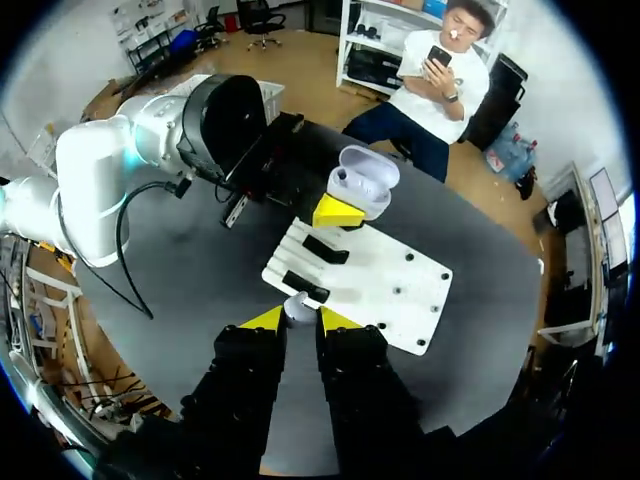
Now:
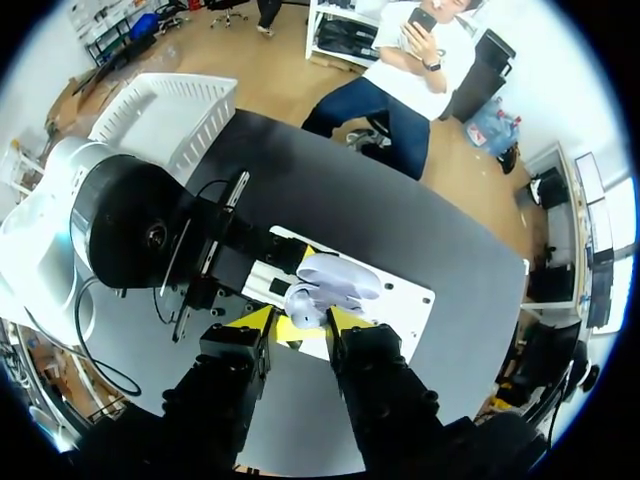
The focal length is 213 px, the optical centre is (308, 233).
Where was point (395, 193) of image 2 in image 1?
[413, 184]
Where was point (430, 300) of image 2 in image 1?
[449, 276]
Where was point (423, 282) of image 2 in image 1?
[441, 261]
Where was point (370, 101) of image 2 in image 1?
[394, 124]
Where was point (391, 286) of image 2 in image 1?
[412, 257]
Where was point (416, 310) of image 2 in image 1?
[436, 285]
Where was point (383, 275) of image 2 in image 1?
[404, 247]
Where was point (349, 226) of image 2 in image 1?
hidden
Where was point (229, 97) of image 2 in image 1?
[277, 98]
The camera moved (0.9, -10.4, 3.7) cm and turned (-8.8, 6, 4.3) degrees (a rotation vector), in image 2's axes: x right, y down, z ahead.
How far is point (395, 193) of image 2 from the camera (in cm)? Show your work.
Match in image 1: (413, 184)
Lens distortion: too large to triangulate
Depth ~ 35.1 cm
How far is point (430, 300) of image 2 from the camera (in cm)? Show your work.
Match in image 1: (449, 276)
Lens distortion: too large to triangulate
Depth ~ 30.3 cm
